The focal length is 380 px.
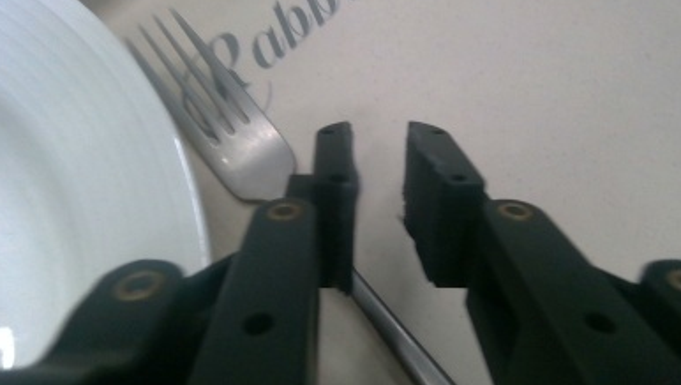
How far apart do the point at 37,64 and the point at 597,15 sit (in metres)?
0.186

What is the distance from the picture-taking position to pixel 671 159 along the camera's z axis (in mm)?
137

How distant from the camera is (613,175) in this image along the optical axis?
0.134 metres

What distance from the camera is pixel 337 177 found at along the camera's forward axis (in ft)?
0.279

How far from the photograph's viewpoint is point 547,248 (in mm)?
67

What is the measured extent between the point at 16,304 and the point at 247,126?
0.268ft

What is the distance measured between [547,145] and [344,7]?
0.088 m

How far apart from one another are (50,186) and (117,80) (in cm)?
3.3

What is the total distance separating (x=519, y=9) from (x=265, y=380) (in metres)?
0.155

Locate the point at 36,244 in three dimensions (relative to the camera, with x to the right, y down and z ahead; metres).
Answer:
(-0.086, 0.015, 0.110)

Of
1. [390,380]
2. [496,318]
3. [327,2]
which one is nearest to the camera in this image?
[496,318]

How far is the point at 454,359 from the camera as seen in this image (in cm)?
11.8

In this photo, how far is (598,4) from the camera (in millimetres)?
147

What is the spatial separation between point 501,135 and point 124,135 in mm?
116

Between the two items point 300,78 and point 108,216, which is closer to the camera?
point 108,216

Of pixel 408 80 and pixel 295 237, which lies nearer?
pixel 295 237

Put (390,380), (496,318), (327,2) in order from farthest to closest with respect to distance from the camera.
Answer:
(327,2) > (390,380) > (496,318)

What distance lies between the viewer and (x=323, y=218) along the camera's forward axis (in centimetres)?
8.5

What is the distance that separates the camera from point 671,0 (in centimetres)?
15.0

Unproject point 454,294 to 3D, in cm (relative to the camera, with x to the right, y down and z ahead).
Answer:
(3.7, 3.3, 12.2)

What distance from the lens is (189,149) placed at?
0.124m

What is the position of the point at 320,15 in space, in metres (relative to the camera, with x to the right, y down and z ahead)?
(-0.007, -0.064, 0.137)

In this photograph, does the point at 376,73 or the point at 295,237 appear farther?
the point at 376,73
